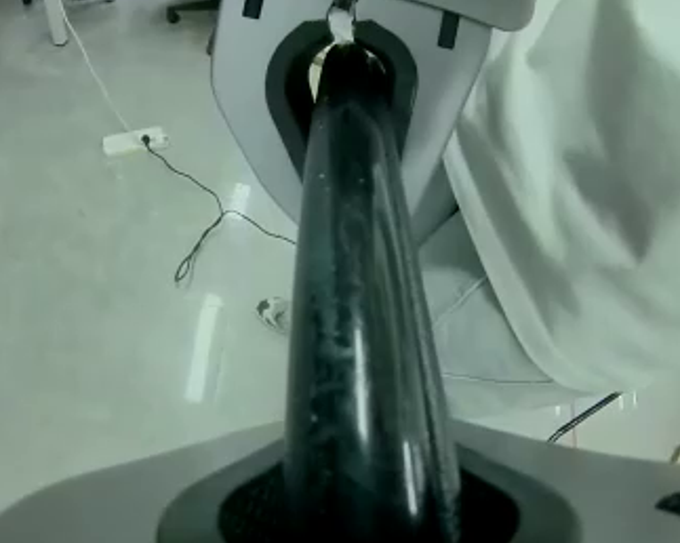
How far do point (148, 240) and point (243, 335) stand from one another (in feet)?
1.436

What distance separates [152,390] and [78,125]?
103.5 cm

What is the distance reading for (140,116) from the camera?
1059mm

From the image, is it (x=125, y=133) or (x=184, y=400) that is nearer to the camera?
(x=184, y=400)

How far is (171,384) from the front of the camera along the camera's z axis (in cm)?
84.6

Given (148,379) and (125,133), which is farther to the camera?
(125,133)

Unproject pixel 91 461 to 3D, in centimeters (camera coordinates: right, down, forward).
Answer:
(-69.8, 53.8, 69.5)

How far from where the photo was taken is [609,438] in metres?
1.332

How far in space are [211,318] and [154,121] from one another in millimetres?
803

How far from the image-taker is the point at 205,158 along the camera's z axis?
109.1cm

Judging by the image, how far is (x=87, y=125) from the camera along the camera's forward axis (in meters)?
0.989

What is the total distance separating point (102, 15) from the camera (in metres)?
1.147

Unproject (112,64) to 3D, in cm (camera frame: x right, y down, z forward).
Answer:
(-102.3, -91.0, 109.1)

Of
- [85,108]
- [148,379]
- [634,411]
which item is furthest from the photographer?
[634,411]

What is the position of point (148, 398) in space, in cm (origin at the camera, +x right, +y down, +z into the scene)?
(-54.9, 36.7, 80.9)

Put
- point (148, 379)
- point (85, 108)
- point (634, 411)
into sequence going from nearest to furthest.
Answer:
point (148, 379) → point (85, 108) → point (634, 411)

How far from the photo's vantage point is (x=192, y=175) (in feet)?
3.466

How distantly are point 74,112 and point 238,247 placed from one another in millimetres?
911

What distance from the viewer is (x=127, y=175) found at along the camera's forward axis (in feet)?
3.242

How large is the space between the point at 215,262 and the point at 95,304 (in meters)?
0.397

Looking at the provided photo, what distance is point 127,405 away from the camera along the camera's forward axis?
2.572 feet

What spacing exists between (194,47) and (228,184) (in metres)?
0.810

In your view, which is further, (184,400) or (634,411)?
(634,411)
